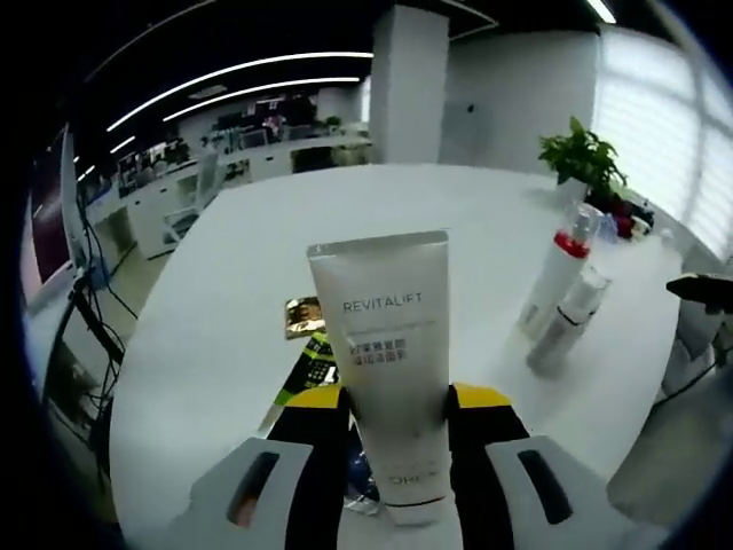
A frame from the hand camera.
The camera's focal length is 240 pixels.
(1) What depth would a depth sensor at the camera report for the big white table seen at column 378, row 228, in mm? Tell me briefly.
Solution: Estimated at 469 mm.
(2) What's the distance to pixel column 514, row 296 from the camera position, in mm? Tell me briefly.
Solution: Close to 320 mm.
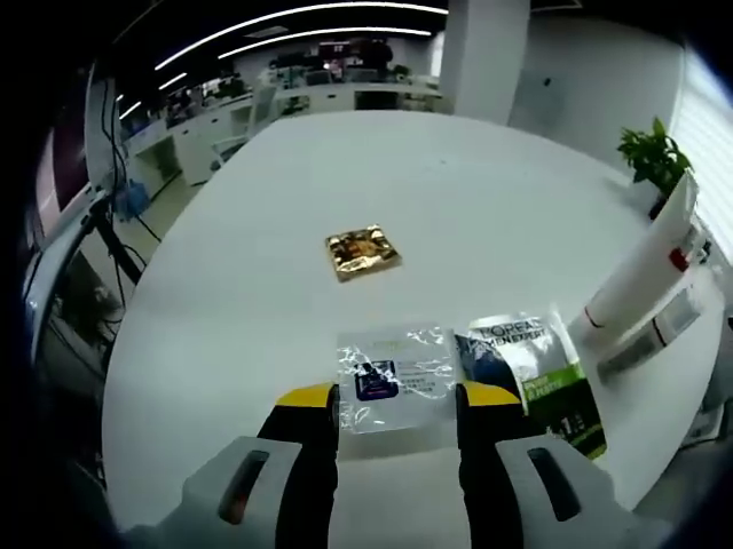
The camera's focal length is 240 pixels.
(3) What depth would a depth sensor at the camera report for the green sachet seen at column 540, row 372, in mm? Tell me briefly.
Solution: Estimated at 159 mm.
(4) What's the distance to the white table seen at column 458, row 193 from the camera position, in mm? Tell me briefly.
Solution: Close to 334 mm.
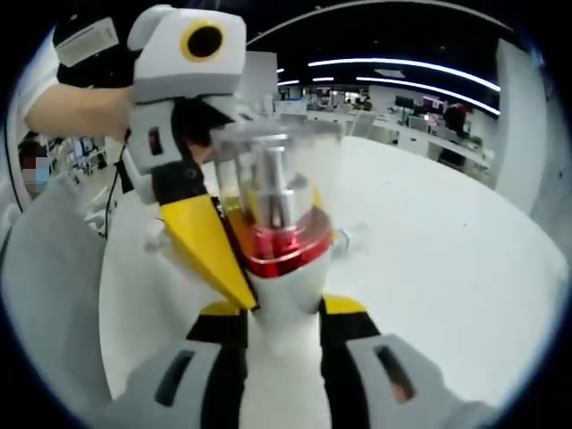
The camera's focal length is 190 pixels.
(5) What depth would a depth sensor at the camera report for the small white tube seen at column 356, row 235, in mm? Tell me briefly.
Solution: Estimated at 261 mm.
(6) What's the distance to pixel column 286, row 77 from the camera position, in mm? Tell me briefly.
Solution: Close to 4553 mm.
